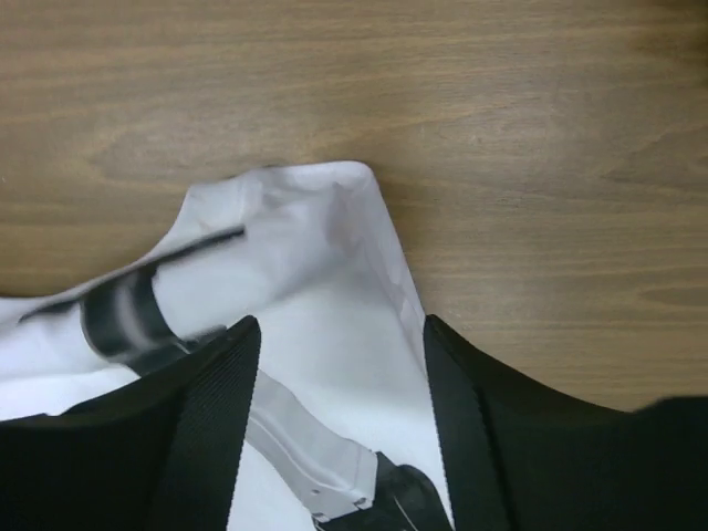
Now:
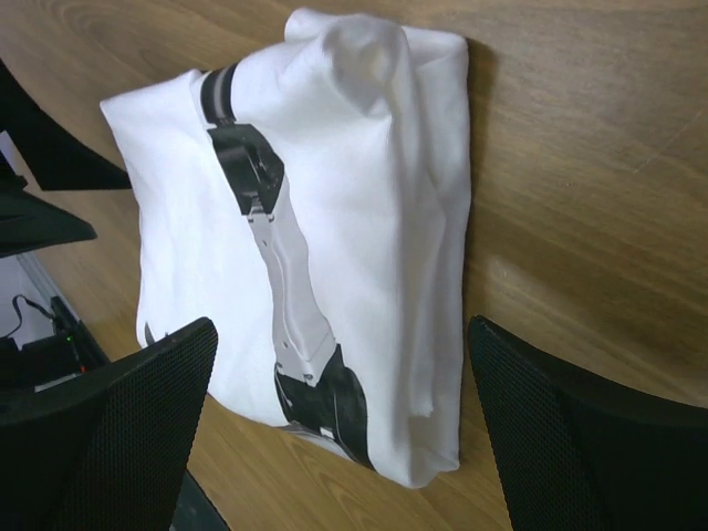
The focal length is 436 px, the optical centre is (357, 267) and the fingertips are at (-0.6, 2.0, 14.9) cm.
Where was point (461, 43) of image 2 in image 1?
[365, 167]
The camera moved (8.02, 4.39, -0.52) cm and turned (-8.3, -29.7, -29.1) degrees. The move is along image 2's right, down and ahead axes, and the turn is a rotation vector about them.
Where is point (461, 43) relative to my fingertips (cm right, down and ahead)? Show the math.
In image 1: (365, 167)
Lens distortion: small
Without the rotation = (365, 167) rotated by (8.3, 29.7, 29.1) degrees = (697, 159)
Shift in x = 697 - 461 = 236 px
Pixels from centre = 697 - 357 = 340 px
Depth = (focal length * move right - pixels from centre * move ahead) / shift = (436 * 8.02 - 340 * (-0.52)) / 236 = (3496.72 - (-176.8)) / 236 = 3673.52 / 236 = 15.6 cm
Right of the camera = (x - centre x) * depth / focal length = (461 - 357) * 15.6 / 436 = 3.7 cm
Down from the camera = (y - centre y) * depth / focal length = (43 - 267) * 15.6 / 436 = -8.0 cm
From the fingertips = (right, down, depth) - fingertips = (3.7, -8.0, 15.6) - (-0.6, 2.0, 14.9) = (4.3, -10.0, 0.7) cm
Is that point where the fingertips would close? no
